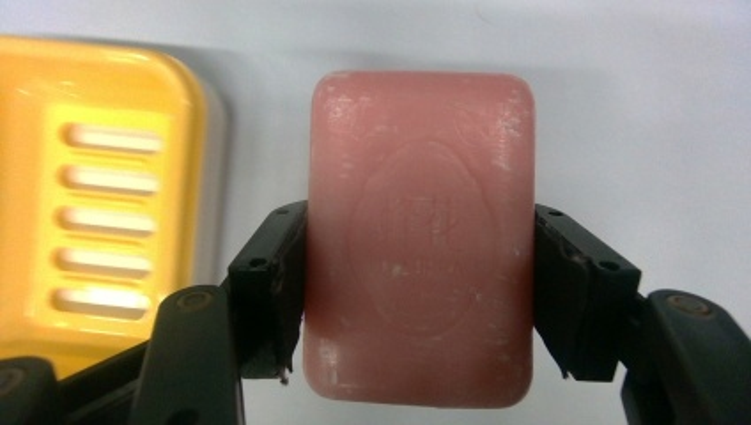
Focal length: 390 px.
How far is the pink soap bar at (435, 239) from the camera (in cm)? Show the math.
True size ≈ 4.8 cm
Opposite edges: (307, 235), (531, 242)
Apparent size = sqrt((531 - 307)^2 + (242 - 235)^2) = 224 px
Depth = focal length * true size / apparent size = 390 * 4.8 / 224 = 8.4 cm
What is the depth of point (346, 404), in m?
0.173
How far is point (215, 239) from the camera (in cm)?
16.9
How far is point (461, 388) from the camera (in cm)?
8.0
